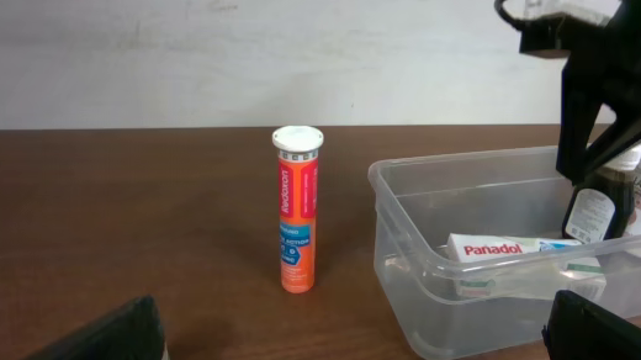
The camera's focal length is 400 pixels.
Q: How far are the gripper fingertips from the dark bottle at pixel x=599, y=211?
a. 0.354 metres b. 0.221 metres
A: a
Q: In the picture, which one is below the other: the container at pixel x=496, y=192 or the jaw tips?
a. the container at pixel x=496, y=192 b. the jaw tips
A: b
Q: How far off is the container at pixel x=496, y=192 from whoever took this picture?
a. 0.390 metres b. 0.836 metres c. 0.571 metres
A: a
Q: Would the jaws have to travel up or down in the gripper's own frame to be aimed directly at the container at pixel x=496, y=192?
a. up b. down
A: b
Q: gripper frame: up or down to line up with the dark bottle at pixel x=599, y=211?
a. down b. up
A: a
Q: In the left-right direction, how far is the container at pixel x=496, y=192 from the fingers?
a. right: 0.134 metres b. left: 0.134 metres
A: a
